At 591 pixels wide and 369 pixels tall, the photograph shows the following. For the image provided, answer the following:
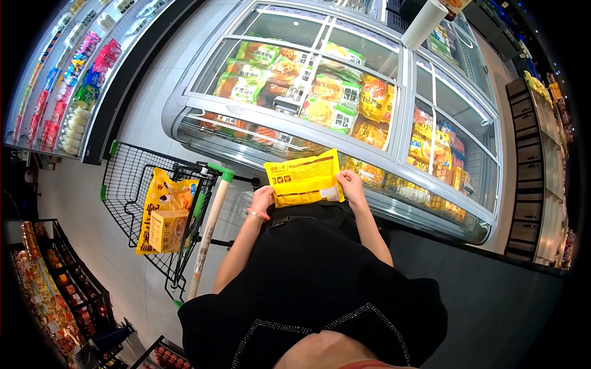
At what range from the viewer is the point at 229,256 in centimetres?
43.2

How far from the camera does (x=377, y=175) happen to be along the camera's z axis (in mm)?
994

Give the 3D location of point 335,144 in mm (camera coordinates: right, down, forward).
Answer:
(130, -118, 547)

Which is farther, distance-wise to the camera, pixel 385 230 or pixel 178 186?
pixel 385 230

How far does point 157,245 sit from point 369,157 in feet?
2.509

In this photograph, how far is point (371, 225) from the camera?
43.8cm

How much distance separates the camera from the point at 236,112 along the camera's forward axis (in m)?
0.537

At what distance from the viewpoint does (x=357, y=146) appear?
553 mm

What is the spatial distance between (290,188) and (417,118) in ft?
3.132

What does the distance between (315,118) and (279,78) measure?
26.9cm

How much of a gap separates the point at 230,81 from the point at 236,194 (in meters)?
0.860

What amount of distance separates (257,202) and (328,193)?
201mm

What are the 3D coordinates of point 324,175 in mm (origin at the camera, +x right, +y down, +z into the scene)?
(89, -24, 515)

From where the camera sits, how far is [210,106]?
0.541 m

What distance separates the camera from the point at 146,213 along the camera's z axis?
1.722 feet

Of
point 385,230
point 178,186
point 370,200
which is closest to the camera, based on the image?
point 178,186

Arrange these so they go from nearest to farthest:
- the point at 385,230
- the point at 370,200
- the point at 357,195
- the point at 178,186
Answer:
1. the point at 357,195
2. the point at 178,186
3. the point at 370,200
4. the point at 385,230

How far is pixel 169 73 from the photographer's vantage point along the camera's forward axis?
1.450 meters

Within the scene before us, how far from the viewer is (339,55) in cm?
75.6

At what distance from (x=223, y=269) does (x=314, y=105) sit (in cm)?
72.5

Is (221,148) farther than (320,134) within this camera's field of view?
Yes

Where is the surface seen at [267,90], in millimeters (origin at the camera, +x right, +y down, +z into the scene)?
(-126, -470, 865)
